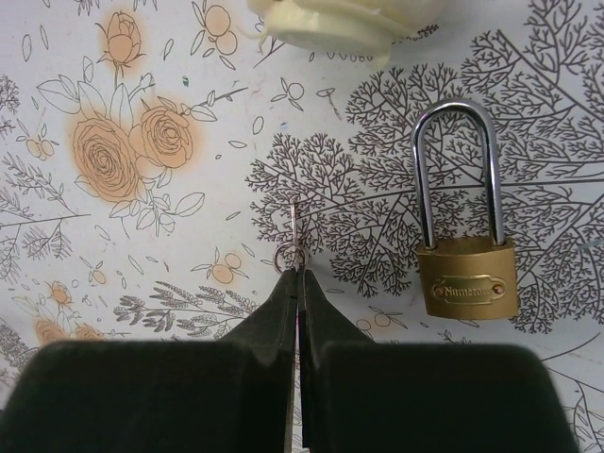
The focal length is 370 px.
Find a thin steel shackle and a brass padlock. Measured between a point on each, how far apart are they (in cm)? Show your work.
Thin steel shackle: pixel (468, 108), depth ≈ 10.8 cm
Brass padlock: pixel (468, 273), depth ≈ 12.0 cm
Gap across the image ≈ 5.0 cm
Depth gap = 12.0 − 10.8 = 1.2 cm
Straight-line distance = √(gap across the image² + depth gap²) = √(5.0² + 1.2²) = 5.1 cm
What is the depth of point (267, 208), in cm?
15.3
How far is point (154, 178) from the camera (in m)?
0.168
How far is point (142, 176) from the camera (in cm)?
17.0
